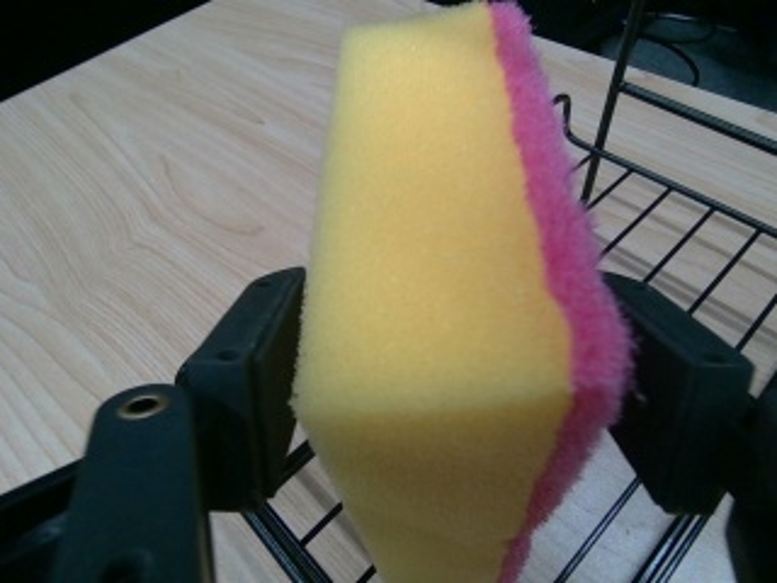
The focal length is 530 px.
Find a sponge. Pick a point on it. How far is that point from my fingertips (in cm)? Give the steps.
Where the fingertips would meet: at (443, 322), depth ≈ 11.2 cm
Sponge: at (462, 370), depth ≈ 4.3 cm
Ahead = object depth − fingertip depth = 4.3 − 11.2 = -6.9 cm
Right of the fingertips ≈ -0.4 cm
Down from the fingertips ≈ 0.0 cm
Straight-line distance = √(ahead² + right² + down²) = √((-6.9)² + (-0.4)² + 0.0²) = 6.9 cm
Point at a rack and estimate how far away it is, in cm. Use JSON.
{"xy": [751, 268], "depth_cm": 22.4}
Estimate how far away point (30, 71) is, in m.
0.54
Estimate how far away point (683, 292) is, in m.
0.22
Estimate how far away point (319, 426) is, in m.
0.04
